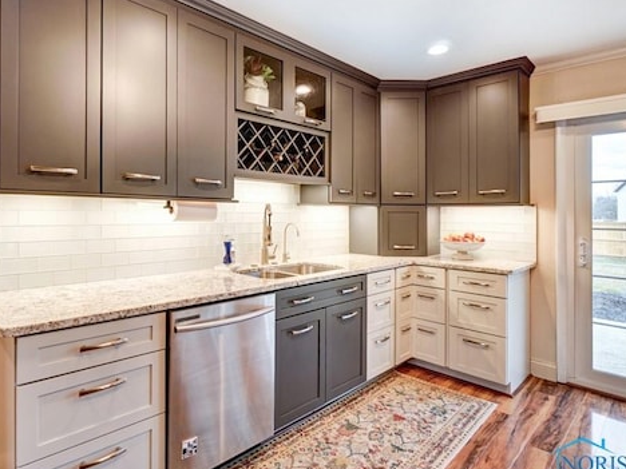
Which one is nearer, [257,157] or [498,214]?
[257,157]

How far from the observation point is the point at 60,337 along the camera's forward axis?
1.31m

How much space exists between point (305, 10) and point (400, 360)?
8.59 ft

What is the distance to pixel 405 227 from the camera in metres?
3.54

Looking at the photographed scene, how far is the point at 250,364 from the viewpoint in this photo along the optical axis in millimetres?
1975

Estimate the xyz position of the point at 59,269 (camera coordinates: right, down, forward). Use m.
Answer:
(-1.29, 0.18, 1.84)

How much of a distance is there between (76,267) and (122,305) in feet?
1.97

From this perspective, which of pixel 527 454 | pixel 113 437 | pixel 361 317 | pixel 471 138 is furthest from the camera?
pixel 471 138

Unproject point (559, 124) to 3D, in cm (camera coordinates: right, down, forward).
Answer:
(186, -84, 315)

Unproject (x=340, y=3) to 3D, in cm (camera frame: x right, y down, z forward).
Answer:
(15, -128, 211)

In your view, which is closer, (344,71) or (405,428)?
(405,428)

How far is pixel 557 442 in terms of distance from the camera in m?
2.40

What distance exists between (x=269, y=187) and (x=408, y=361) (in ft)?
6.23

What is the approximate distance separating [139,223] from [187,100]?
29.9 inches

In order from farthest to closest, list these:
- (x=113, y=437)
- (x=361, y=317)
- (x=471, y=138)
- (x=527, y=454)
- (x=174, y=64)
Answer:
(x=471, y=138)
(x=361, y=317)
(x=527, y=454)
(x=174, y=64)
(x=113, y=437)

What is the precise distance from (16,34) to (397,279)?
9.17ft

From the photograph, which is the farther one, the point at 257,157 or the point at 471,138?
the point at 471,138

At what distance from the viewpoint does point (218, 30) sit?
211 cm

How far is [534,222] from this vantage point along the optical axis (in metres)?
3.31

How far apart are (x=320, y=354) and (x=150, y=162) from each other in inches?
59.7

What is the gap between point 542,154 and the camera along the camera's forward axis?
3.23 m

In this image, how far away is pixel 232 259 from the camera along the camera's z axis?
2581 millimetres

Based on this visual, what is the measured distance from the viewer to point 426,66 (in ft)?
10.2
